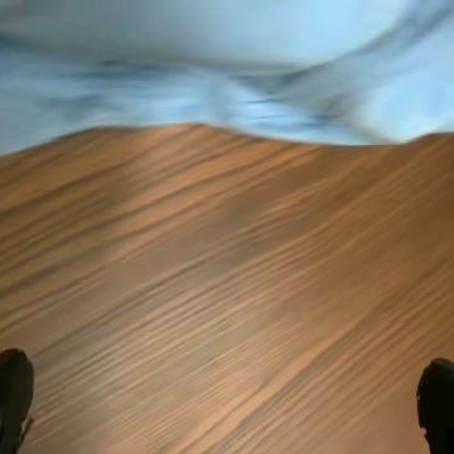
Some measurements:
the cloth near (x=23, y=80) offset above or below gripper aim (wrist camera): 0.054 m up
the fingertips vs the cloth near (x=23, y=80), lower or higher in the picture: lower
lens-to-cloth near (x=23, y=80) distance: 0.160 m
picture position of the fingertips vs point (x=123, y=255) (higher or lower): lower
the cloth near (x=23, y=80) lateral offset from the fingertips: 0.080 m left
